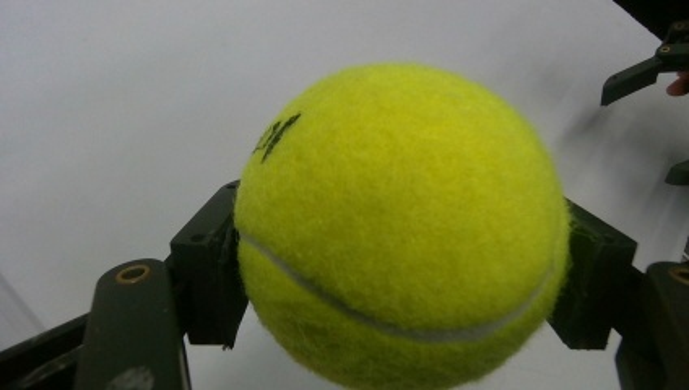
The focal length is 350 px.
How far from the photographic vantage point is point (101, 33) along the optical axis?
225 millimetres

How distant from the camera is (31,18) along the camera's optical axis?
216 millimetres

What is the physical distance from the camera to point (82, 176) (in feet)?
0.631

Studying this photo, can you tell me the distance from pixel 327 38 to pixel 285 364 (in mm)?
229

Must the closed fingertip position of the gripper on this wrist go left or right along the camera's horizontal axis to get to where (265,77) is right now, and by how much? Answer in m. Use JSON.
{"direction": "left", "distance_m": 0.065}

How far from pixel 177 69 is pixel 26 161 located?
0.324 feet

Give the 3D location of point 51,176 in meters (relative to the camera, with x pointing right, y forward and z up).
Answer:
(-0.158, 0.189, 0.010)

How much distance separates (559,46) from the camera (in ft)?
1.143

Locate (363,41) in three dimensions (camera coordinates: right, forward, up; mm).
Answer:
(15, 281, 123)

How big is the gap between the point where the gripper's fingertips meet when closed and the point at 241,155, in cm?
13.4

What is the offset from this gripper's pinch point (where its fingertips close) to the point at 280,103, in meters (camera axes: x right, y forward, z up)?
(-0.054, 0.128, 0.070)

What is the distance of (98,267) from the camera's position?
0.589ft

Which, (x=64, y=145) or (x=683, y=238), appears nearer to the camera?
(x=64, y=145)

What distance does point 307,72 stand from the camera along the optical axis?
257 mm

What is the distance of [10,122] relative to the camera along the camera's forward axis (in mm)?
193

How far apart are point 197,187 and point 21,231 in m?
0.085

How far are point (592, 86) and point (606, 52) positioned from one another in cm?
6.0

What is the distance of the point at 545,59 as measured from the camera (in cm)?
33.6

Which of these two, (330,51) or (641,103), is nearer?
(330,51)

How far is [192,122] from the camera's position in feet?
0.722

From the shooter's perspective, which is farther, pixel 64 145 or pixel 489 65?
pixel 489 65

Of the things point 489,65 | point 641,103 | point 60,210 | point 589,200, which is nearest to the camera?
point 60,210

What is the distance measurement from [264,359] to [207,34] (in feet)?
0.703

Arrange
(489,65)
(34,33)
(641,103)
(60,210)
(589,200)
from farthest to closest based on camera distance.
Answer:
(641,103) → (489,65) → (589,200) → (34,33) → (60,210)

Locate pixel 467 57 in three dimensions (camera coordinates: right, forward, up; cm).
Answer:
(10.7, 30.8, 12.1)

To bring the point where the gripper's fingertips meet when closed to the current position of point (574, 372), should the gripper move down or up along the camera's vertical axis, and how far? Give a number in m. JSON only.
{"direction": "down", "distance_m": 0.108}
